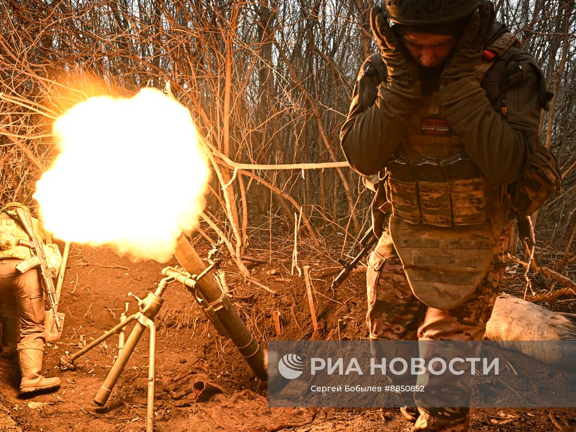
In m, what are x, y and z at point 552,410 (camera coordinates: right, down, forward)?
(1.65, 1.21, 3.02)

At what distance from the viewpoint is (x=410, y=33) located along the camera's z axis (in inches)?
73.4

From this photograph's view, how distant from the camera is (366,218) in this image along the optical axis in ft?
16.7

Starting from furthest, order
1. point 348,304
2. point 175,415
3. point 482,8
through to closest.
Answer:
point 348,304 → point 175,415 → point 482,8

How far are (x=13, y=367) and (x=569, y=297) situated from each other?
203 inches

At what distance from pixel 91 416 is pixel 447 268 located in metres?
2.71

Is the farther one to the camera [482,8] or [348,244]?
[348,244]

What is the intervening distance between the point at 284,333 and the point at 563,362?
7.33 ft

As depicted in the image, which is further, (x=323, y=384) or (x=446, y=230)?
(x=323, y=384)

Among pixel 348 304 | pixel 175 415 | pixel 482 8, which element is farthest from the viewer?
pixel 348 304

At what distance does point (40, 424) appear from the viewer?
3.08 meters

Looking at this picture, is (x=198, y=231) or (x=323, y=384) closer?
(x=323, y=384)

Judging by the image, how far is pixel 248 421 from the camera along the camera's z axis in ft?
11.5

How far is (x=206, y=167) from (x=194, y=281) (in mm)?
1721

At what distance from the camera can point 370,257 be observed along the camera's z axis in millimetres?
2410

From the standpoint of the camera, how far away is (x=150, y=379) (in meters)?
2.83

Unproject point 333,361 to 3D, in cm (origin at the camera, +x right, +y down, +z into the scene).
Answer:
(40, 128, 418)

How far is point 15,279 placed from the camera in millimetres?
3698

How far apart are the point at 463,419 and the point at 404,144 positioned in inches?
47.6

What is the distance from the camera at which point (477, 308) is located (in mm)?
2071

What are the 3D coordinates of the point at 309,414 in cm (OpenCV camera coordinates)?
(16, 152, 363)

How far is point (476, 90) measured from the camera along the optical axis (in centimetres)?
178

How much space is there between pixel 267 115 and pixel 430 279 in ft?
13.5
